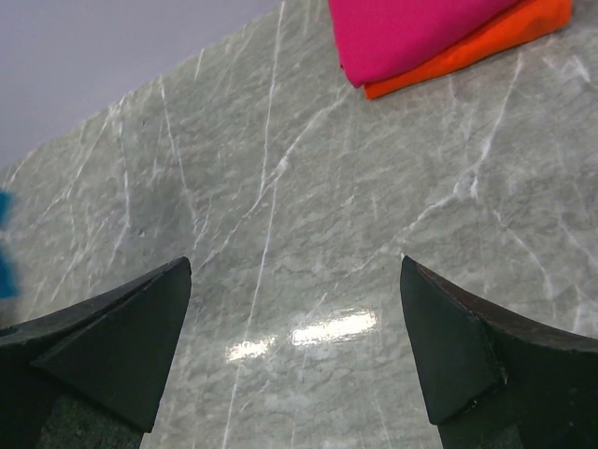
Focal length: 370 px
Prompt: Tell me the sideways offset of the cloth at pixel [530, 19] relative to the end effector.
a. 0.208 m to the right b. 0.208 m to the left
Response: a

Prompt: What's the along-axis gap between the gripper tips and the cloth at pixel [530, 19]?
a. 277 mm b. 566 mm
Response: a

